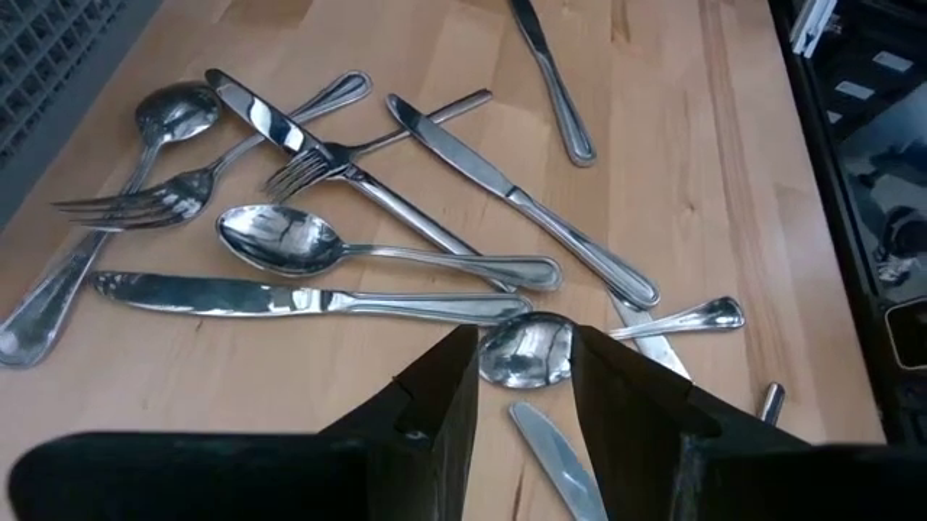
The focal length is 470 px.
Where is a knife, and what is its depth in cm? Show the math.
Pixel: (191, 295)
Edges: (97, 290), (516, 314)
Size in pixels = √((516 - 97)² + (314 - 290)²) = 420 px
Actual size ≈ 20.2 cm
Depth = focal length × actual size / size in pixels = 470 × 20.2 / 420 = 22.6 cm
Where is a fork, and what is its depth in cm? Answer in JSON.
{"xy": [160, 207], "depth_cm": 23.6}
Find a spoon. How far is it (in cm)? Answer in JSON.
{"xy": [281, 238], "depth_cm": 23.1}
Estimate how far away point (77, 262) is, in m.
0.218
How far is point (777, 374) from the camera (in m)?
0.284
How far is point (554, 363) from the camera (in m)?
0.245
